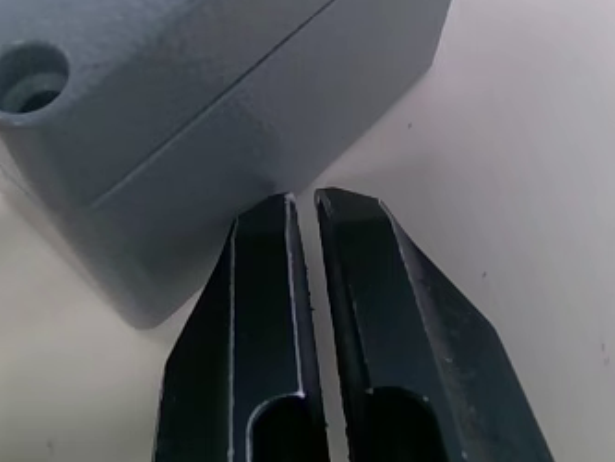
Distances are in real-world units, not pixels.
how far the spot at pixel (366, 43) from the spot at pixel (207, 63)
0.030 m
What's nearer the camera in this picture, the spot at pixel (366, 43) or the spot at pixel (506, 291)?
The spot at pixel (366, 43)
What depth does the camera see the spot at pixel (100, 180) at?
0.065 m
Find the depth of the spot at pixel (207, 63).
0.065 m
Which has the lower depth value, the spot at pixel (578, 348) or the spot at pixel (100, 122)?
The spot at pixel (100, 122)
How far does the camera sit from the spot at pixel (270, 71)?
0.075 m
